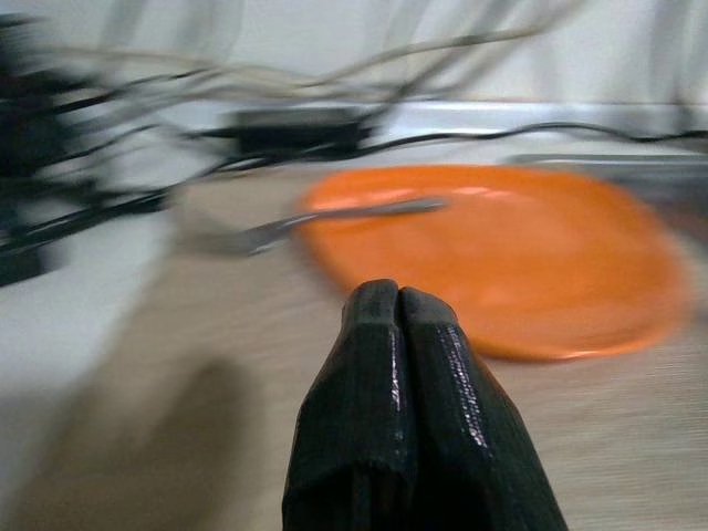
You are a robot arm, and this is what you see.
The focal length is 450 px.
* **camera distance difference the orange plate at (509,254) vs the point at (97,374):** 8.7 centimeters
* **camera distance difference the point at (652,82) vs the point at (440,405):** 44.1 centimeters
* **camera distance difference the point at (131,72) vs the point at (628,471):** 25.5 centimeters
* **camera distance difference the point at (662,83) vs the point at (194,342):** 30.0 centimeters
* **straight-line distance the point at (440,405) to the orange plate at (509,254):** 22.9 centimeters
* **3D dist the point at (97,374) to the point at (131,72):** 33.5 centimeters
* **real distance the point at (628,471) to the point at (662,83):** 51.0 centimeters
